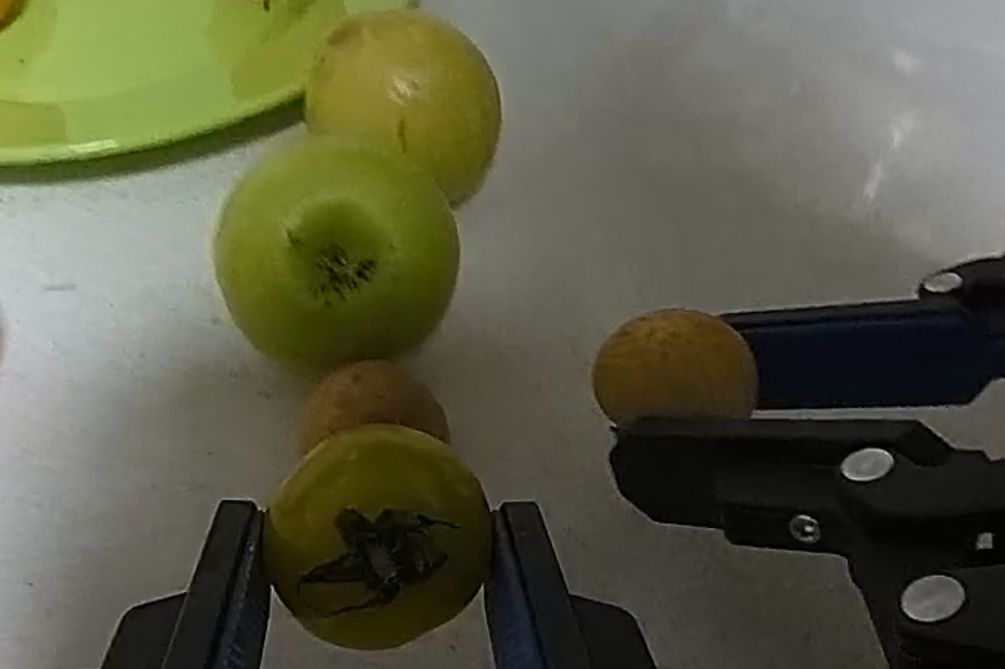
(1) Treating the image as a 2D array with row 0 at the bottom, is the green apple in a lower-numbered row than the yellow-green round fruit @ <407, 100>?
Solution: yes
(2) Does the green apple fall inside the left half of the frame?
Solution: yes
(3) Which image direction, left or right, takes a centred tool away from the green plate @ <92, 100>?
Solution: right
